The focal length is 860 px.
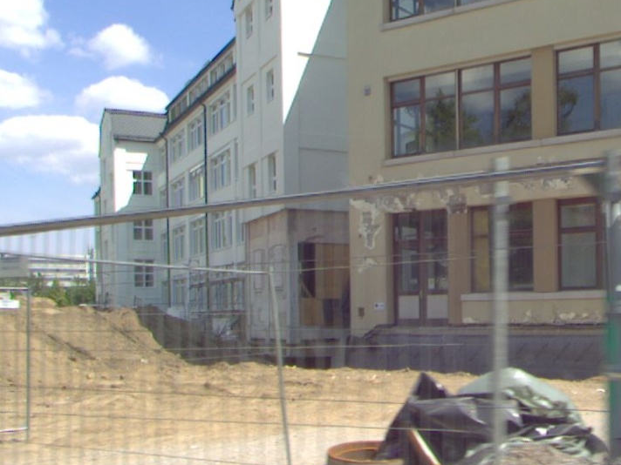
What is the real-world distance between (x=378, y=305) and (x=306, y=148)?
14303mm

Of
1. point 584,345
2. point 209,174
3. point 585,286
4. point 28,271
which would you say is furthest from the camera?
point 209,174

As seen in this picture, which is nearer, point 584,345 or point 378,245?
point 584,345

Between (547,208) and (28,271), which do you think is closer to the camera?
(28,271)

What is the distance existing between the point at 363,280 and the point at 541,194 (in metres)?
6.87

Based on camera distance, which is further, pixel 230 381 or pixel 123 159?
pixel 123 159

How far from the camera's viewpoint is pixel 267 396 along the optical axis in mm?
16490

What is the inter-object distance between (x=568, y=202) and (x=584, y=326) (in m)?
3.46

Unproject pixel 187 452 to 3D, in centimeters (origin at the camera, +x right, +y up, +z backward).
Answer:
(-144, -254, -1037)

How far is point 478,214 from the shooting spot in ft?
84.9

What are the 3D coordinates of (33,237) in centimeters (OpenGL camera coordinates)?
(-131, -3, -442)

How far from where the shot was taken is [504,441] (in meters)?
6.29

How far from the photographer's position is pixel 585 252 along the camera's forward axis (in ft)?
85.6

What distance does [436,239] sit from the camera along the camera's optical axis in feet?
87.8

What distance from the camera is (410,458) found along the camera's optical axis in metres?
6.64

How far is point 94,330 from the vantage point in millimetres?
27892

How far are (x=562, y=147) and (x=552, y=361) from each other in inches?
231

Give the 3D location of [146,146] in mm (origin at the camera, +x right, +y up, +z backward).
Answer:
(-14635, 7418, -83400)

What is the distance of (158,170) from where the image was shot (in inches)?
3290

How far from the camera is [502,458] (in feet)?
19.6

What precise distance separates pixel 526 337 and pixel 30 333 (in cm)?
1430

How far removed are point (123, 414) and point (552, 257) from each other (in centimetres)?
1411

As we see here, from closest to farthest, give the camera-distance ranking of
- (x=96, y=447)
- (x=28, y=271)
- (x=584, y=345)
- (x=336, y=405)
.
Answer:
(x=28, y=271) → (x=96, y=447) → (x=336, y=405) → (x=584, y=345)
